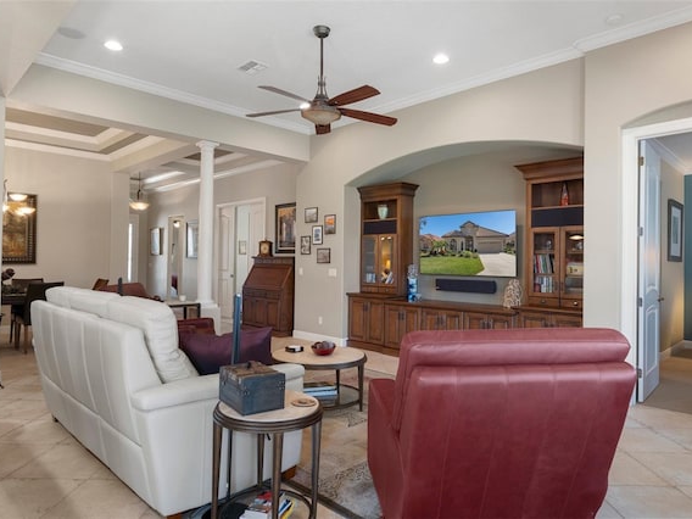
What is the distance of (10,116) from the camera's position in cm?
708

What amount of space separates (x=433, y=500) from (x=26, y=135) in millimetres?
8714

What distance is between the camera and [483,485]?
6.05 ft

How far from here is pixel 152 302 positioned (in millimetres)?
2374

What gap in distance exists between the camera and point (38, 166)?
26.8ft

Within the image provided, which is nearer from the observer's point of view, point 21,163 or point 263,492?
point 263,492

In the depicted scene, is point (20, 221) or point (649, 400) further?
point (20, 221)

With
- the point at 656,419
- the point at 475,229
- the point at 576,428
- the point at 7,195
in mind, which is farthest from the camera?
the point at 7,195

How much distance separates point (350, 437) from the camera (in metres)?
3.23

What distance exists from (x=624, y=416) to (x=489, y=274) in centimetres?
397

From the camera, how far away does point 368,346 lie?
6429 millimetres

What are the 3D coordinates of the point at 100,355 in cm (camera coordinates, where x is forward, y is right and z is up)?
(232, -123, -48)

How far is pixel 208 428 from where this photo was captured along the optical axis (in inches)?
87.0

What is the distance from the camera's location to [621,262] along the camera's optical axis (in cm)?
397

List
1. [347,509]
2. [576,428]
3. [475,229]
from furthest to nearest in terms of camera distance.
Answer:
[475,229] → [347,509] → [576,428]

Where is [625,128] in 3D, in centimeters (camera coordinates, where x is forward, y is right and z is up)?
(398, 245, 115)

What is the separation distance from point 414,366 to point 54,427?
121 inches

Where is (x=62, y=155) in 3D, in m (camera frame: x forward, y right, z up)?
(8.41, -5.13, 1.89)

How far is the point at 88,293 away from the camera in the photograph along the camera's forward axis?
9.84 feet

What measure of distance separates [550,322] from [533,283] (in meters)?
0.53

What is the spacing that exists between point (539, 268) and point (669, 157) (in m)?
2.70

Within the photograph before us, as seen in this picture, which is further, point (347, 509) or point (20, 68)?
point (20, 68)

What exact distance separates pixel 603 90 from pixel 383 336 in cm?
379
